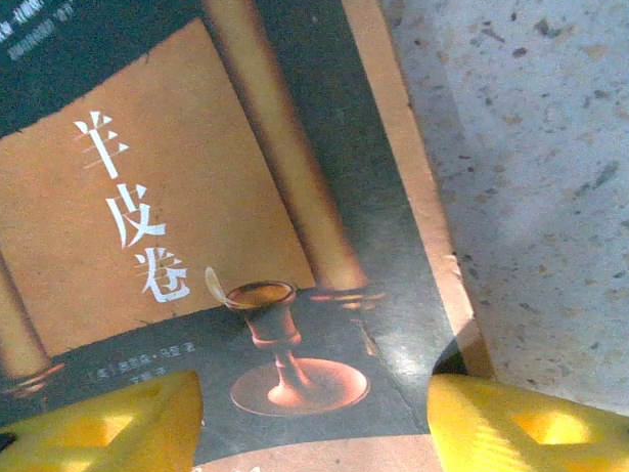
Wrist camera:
Prompt: How far away from the viewer does the surface at (x=326, y=136) sit? Spell it out.
Response: Eight centimetres

Prompt: In this photo, does the surface at (x=89, y=270) lie less than 20 centimetres from the point the shot was taken from? Answer yes or no.
Response: Yes

Prompt: Compute the norm of the vector from the surface at (x=29, y=10) to the surface at (x=164, y=330). Spell it out.
Response: Eight centimetres

Prompt: Given the surface at (x=69, y=336) and the surface at (x=29, y=10), return the one closer to the camera.
Response: The surface at (x=29, y=10)

Prompt: What's the range from the camera to the surface at (x=164, y=330)? Spell it out.
Response: Ten centimetres

Prompt: Depth to the surface at (x=178, y=197), please. Spell it out.
Response: Nine centimetres

Prompt: The surface at (x=55, y=94) — depth? Spell it out.
Response: Nine centimetres

Prompt: How far does the surface at (x=55, y=94) sit from the surface at (x=69, y=336)? Spell it out.
Response: Six centimetres

